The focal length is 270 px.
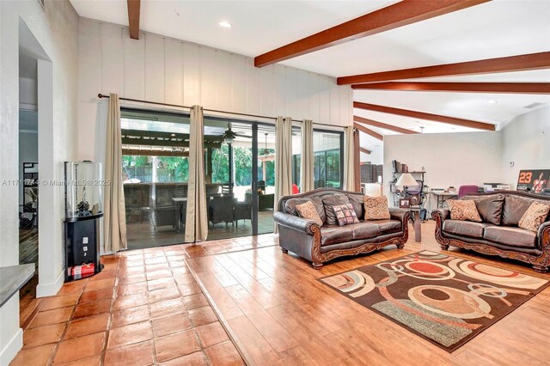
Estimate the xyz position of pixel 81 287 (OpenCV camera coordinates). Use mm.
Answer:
(-2201, 1186, 3076)

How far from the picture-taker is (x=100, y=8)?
3.73 metres

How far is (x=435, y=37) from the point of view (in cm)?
397

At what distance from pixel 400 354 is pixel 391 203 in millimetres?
7659

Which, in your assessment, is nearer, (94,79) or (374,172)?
(94,79)

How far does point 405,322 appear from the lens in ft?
7.54

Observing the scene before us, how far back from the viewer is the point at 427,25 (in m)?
3.70

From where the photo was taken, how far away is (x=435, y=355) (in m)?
1.90

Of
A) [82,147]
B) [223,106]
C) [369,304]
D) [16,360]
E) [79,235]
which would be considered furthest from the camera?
[223,106]

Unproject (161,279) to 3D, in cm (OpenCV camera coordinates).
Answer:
(-137, 117, 328)

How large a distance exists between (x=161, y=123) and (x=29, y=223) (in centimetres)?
490

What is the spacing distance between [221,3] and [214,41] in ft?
3.99

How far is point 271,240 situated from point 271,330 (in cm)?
293

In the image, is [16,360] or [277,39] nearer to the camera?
[16,360]

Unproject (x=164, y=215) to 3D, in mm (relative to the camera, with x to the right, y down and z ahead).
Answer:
(-2012, 587, 4934)

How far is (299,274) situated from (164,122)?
3.44m

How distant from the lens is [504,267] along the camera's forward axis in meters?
3.67

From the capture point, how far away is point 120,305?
2650mm

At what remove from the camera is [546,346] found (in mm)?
1986

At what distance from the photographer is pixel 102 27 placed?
4.13 meters

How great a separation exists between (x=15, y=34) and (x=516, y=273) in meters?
5.62

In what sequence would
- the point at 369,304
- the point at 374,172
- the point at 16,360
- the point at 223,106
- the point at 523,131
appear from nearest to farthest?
the point at 16,360, the point at 369,304, the point at 223,106, the point at 523,131, the point at 374,172

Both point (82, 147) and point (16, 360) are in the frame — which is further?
point (82, 147)
